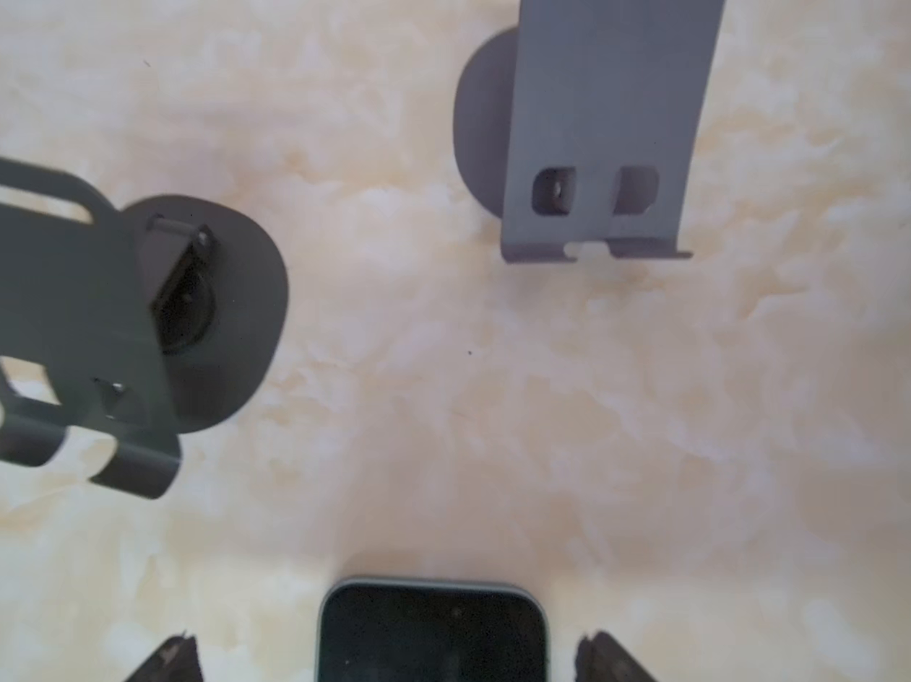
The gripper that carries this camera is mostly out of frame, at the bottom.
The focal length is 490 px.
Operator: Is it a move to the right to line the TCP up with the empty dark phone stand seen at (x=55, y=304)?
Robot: No.
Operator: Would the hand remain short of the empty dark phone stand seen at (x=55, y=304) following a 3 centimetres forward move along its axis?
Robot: Yes.
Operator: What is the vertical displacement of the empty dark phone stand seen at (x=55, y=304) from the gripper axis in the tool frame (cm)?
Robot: up by 5.1
